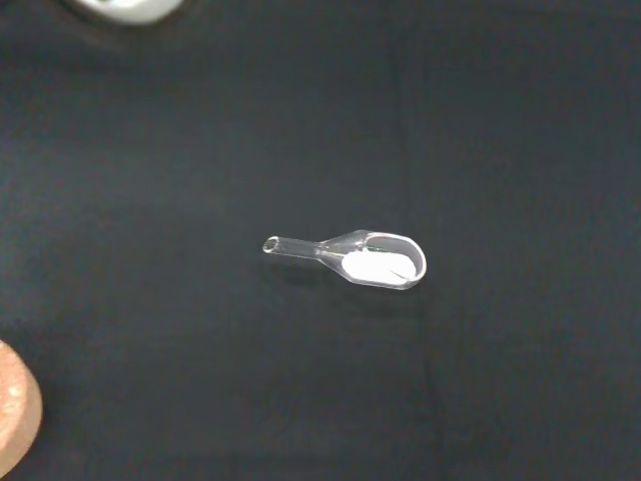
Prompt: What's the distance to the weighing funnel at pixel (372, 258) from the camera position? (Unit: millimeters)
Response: Approximately 405 millimeters

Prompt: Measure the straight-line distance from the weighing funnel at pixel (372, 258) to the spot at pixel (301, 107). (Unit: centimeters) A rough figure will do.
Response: Approximately 15 centimeters

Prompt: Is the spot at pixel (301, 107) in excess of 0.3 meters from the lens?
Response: Yes

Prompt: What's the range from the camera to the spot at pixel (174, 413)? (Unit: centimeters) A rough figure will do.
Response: Approximately 35 centimeters

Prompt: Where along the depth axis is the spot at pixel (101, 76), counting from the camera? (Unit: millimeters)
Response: Approximately 477 millimeters

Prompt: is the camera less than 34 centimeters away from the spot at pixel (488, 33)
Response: No

